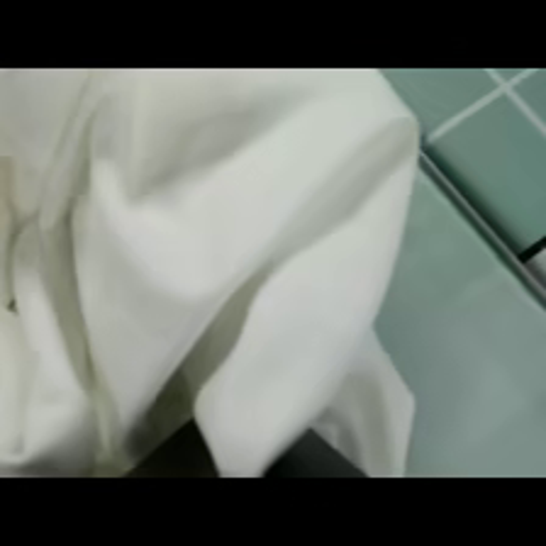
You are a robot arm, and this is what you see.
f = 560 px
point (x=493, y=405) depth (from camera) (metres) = 0.18
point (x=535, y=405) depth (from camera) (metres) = 0.18
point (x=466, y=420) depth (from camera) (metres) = 0.19
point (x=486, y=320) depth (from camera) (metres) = 0.19
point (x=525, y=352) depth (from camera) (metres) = 0.19
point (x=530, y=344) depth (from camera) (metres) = 0.19
